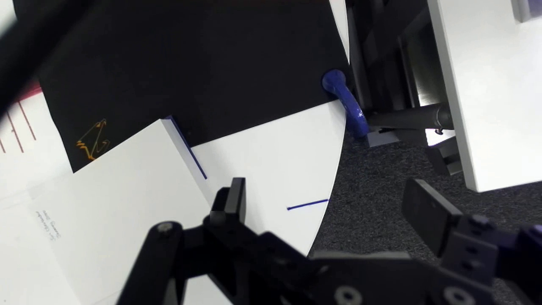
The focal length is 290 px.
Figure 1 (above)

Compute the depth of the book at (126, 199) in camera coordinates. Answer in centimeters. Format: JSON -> {"result_cm": 40.1}
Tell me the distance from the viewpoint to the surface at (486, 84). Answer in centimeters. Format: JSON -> {"result_cm": 33.5}
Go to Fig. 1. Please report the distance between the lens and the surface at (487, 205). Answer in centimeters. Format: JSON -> {"result_cm": 106.3}
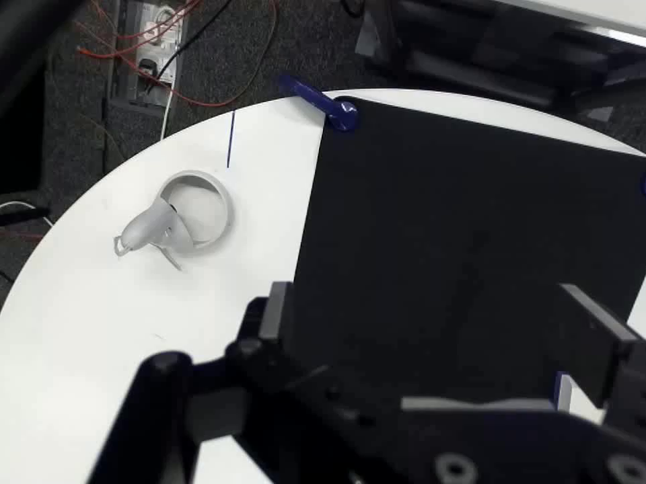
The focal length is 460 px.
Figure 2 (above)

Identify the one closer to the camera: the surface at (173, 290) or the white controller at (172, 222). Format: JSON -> {"result": "white controller at (172, 222)"}
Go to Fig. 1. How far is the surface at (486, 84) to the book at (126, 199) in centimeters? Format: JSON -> {"result_cm": 47.5}
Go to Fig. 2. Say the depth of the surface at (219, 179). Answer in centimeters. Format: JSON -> {"result_cm": 54.8}
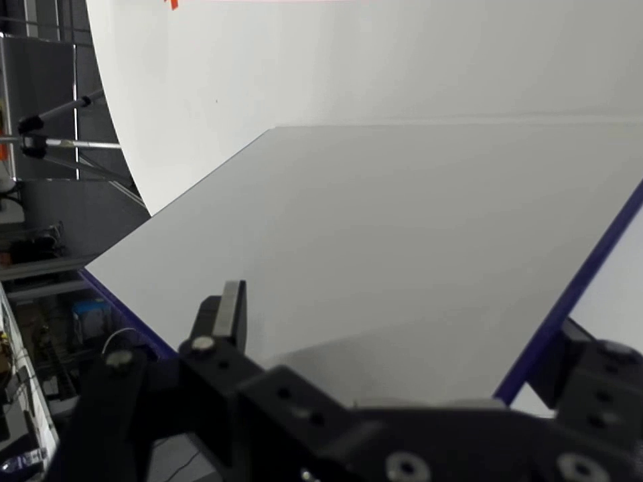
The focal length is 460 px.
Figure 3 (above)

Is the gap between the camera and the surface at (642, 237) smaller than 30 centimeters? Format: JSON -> {"result": true}
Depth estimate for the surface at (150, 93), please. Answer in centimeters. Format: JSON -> {"result_cm": 62.7}
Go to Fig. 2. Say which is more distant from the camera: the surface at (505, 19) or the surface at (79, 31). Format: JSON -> {"result": "surface at (79, 31)"}
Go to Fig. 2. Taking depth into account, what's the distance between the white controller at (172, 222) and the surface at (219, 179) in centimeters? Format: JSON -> {"result_cm": 7.9}
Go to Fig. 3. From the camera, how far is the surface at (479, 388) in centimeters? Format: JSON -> {"result_cm": 12.5}
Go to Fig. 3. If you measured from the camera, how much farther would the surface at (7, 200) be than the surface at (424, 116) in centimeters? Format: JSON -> {"result_cm": 510.7}
